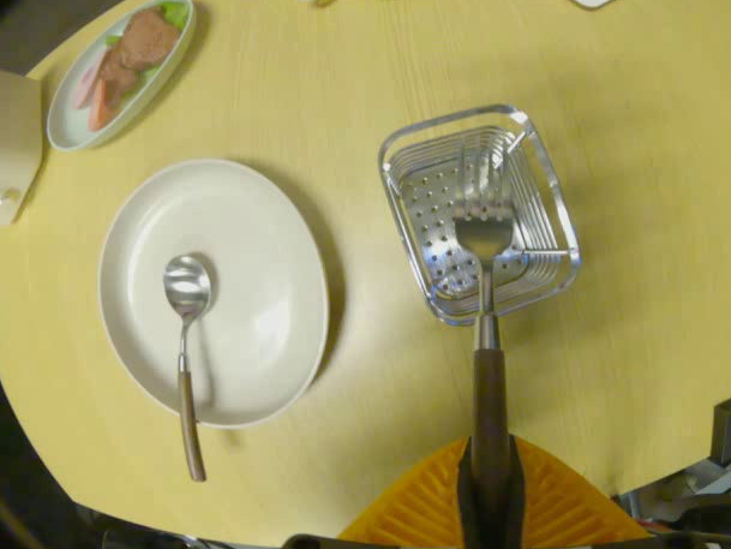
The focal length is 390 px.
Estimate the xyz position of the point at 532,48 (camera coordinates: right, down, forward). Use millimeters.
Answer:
(117, -218, 254)

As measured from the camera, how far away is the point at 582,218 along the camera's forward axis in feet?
0.809

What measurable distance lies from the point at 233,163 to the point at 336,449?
25.0 cm

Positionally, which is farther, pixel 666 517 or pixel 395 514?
pixel 666 517

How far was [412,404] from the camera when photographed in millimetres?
271

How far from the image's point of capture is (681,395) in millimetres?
233

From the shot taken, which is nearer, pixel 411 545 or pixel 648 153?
pixel 411 545

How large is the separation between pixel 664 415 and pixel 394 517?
11.22 inches

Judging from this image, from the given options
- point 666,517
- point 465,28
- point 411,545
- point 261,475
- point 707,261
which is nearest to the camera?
point 411,545

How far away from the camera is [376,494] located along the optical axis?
27.8 cm

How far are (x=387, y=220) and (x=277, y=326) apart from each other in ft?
0.382

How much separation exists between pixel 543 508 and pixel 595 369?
8.20 inches

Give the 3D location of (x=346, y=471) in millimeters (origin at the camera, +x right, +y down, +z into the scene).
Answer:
(-28, 177, 281)

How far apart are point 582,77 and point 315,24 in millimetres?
239

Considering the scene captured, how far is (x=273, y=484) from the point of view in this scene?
0.296 metres

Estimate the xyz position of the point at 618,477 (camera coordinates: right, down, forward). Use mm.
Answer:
(201, 206, 244)

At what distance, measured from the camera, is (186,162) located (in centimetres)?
26.3

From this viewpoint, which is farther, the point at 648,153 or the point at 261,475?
the point at 261,475

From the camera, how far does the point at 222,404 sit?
11.29 inches

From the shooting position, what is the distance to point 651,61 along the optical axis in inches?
9.13

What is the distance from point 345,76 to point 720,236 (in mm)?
345

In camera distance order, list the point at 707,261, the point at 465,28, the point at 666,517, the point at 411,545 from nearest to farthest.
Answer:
the point at 411,545 < the point at 707,261 < the point at 465,28 < the point at 666,517

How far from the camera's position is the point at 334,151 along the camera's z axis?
28.0 cm
